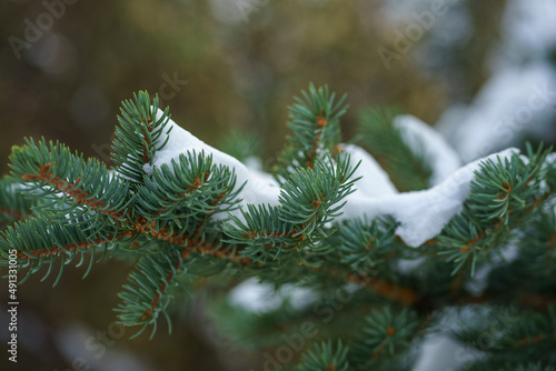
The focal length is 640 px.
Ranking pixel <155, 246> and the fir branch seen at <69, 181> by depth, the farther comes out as pixel <155, 246>.
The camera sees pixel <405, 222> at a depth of 46 centimeters.
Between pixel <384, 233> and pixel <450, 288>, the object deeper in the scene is pixel <450, 288>.
